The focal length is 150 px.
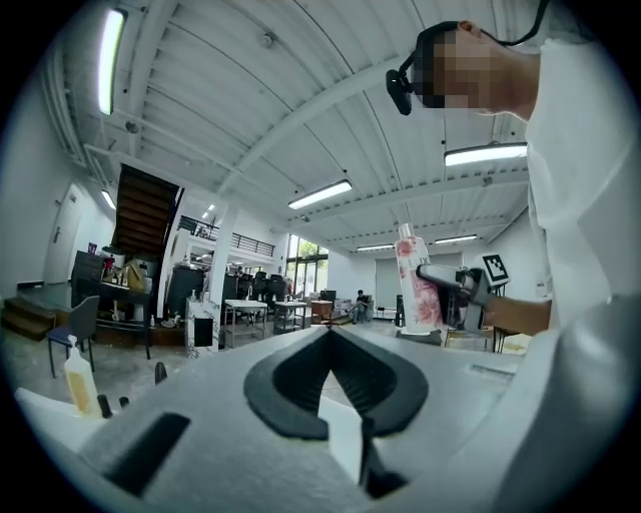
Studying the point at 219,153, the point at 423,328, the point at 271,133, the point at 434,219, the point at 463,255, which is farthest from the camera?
the point at 463,255

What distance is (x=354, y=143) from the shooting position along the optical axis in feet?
5.341

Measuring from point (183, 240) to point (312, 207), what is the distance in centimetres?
318.6

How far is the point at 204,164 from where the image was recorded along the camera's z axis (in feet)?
6.235

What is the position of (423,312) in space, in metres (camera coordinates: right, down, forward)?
(0.170, 0.098, 0.219)

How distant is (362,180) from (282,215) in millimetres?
2204

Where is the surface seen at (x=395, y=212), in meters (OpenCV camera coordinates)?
(1.636, -0.933, 3.164)

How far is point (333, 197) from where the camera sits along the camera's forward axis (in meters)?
2.861

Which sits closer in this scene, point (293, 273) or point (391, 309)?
point (391, 309)

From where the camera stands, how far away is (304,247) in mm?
5907

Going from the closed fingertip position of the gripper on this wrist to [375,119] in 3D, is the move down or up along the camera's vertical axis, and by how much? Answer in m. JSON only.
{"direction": "up", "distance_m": 1.504}

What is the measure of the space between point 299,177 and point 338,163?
692 millimetres

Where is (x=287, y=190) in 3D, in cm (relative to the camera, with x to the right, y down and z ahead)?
(-65.7, -119.8, 269.5)

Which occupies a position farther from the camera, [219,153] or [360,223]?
[360,223]

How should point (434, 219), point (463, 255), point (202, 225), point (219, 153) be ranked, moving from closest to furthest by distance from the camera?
point (219, 153)
point (434, 219)
point (463, 255)
point (202, 225)

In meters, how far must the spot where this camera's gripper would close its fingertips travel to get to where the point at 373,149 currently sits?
2.205

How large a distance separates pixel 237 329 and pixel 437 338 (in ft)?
10.201

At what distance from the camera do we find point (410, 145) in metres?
1.507

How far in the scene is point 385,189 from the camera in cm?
243.9

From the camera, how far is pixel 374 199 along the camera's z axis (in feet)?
8.681

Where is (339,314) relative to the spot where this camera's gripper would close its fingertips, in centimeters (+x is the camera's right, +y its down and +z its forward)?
(60.7, 221.9, 534.9)

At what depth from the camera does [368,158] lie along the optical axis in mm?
1839

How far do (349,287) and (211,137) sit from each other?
212.48 inches

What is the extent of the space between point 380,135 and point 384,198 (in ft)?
4.038

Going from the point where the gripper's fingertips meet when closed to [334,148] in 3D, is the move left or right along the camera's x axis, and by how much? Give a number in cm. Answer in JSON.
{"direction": "right", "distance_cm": 13.9}

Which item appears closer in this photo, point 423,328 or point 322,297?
point 423,328

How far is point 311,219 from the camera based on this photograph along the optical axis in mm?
3433
